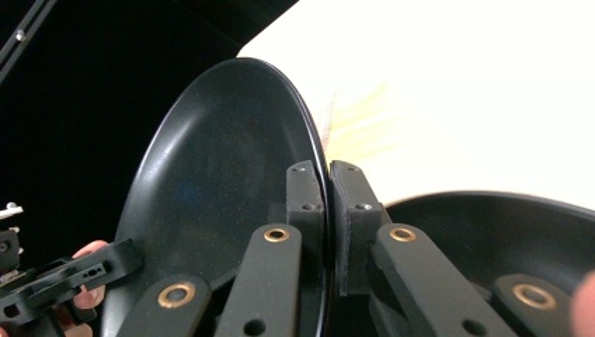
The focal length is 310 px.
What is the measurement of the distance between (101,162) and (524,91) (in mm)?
991

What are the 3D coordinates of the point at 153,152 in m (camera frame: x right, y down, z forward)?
(-0.120, -0.013, 0.254)

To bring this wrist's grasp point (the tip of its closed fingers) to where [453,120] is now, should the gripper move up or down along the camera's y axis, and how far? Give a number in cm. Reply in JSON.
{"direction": "up", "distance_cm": 3.9}

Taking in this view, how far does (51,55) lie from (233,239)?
0.93 m

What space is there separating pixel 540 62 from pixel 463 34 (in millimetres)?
64

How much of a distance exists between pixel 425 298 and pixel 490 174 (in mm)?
151

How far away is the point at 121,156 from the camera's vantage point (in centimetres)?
89.7

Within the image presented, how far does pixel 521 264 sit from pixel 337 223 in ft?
0.30

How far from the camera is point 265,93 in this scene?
0.554 feet

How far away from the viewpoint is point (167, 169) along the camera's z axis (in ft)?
0.78

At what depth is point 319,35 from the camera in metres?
0.39

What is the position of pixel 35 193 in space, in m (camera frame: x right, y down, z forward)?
(-0.711, 0.068, 0.824)

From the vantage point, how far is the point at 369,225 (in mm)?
74

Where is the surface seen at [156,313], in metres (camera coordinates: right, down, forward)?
(-0.023, 0.024, 0.049)

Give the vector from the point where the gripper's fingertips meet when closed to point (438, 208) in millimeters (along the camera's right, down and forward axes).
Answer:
(57, 12, 29)

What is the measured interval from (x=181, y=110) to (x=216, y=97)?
0.148 feet

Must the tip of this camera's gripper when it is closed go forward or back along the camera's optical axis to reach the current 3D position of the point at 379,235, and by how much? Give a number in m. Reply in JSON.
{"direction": "back", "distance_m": 0.044}

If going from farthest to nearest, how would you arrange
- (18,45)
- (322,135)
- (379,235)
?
1. (18,45)
2. (322,135)
3. (379,235)

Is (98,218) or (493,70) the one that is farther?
(98,218)

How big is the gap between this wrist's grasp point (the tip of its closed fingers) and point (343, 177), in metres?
0.02

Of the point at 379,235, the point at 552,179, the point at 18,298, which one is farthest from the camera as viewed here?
the point at 18,298

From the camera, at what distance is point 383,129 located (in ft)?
0.81

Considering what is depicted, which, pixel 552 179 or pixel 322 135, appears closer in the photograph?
pixel 552 179

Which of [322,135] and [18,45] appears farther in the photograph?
[18,45]

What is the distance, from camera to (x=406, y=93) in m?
0.24

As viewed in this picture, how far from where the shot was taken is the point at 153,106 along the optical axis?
909 millimetres

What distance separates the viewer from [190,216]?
20.9 cm
